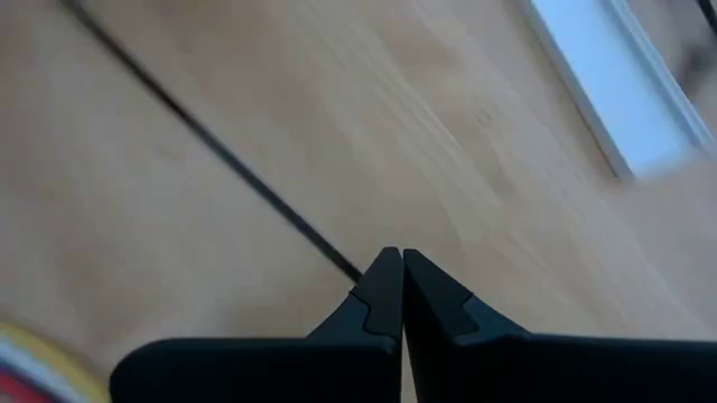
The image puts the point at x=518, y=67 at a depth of 19.5 centimeters.
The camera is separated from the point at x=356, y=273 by 15.9 centimeters.
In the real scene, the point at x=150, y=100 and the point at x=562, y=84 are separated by 21.1 centimeters, point to point.
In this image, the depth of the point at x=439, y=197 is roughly 17.2 centimeters.
